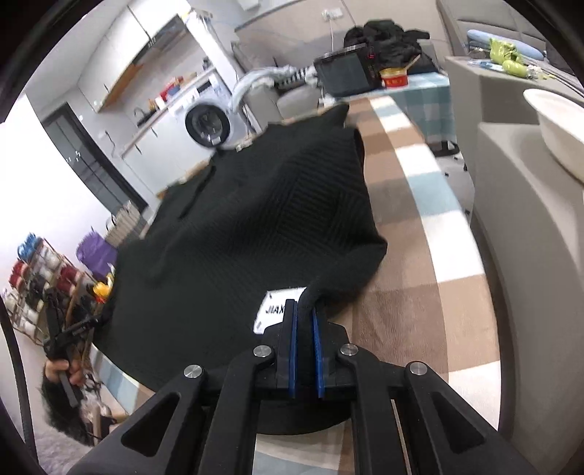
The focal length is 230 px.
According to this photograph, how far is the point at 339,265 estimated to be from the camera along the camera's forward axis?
0.519 feet

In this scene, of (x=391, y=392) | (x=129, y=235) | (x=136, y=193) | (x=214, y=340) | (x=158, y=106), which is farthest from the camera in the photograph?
(x=136, y=193)

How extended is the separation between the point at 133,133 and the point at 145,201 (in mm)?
1099

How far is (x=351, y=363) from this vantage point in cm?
7.0

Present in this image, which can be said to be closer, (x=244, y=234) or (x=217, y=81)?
(x=244, y=234)

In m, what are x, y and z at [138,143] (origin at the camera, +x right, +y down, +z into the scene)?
(-2.014, -1.347, 2.032)

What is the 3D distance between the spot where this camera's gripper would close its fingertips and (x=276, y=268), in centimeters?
7.7

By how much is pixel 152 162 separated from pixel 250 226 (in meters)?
2.97

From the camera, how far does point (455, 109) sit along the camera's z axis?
0.53 m

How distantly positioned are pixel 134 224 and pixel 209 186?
1.34 m

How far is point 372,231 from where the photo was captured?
0.549 ft

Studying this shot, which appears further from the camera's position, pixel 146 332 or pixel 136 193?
pixel 136 193

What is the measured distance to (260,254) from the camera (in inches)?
8.49

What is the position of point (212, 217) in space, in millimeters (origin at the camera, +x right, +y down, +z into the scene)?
(-99, -38, 239)

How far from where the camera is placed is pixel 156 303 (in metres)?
0.25

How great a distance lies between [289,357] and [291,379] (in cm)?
1.1

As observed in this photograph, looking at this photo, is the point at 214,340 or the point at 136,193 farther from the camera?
the point at 136,193

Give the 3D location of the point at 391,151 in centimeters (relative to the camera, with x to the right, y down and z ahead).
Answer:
(11.9, -12.8, 25.2)

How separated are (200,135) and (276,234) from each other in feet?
7.21

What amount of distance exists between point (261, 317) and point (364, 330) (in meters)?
0.08

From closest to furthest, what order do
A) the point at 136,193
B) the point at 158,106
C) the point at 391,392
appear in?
the point at 391,392 → the point at 158,106 → the point at 136,193

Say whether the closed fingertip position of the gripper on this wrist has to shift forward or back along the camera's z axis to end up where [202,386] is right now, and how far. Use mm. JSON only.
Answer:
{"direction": "back", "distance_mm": 69}

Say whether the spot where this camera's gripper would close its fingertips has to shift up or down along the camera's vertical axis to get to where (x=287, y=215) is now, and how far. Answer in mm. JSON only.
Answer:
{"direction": "up", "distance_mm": 69}

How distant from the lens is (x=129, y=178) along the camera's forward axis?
91.90 inches

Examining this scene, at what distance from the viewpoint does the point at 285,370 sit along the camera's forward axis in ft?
0.23

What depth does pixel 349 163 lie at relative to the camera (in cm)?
16.6

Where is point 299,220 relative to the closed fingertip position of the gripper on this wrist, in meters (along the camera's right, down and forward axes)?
(-0.001, -0.064, 0.065)
